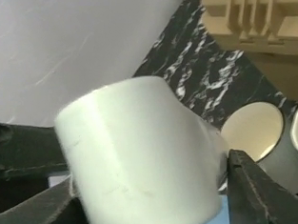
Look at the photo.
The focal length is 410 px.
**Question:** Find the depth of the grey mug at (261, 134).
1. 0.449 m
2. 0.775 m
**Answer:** 1

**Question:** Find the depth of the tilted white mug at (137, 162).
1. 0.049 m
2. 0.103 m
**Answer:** 2

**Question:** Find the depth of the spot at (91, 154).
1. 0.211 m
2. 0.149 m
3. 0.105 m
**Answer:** 3

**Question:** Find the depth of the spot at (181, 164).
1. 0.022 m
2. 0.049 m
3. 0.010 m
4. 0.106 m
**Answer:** 4

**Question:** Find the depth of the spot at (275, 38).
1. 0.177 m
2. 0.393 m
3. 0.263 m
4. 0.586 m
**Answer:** 2

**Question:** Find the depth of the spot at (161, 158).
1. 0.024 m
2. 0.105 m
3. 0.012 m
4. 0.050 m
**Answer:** 2

